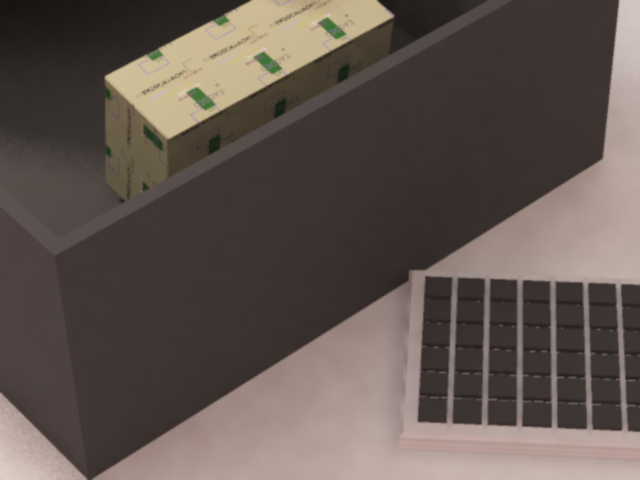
**Question:** Please verify whether the lens is less than 2 m from the spot at 624,318.
**Answer:** Yes.

**Question:** What depth does the camera see the box at pixel 232,82 at in m? No need to be exact.
**Answer:** 1.18 m.

**Question:** Need depth of the spot at 254,210 from the camera. Measure in m. No need to be exact.
**Answer:** 1.06 m.

**Question:** What is the depth value of the spot at 204,93 in m? No need to be exact.
**Answer:** 1.18 m.

